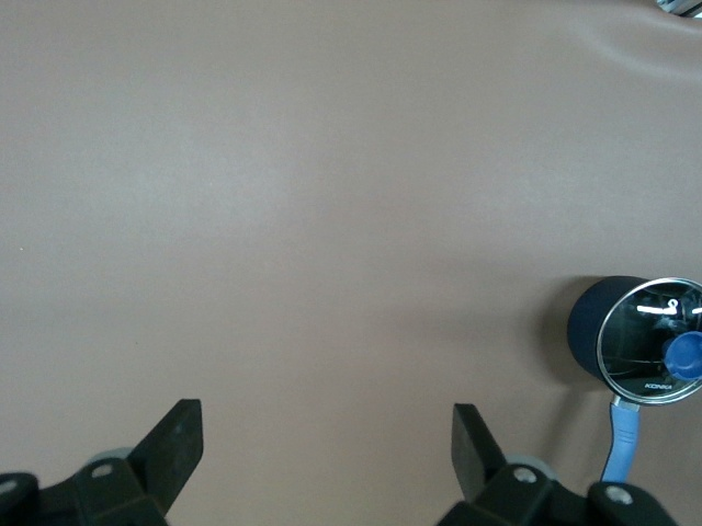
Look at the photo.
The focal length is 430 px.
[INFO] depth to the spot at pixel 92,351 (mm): 616
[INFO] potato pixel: no potato in this image
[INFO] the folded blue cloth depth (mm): no folded blue cloth in this image
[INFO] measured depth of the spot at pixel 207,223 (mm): 599
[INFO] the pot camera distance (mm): 578
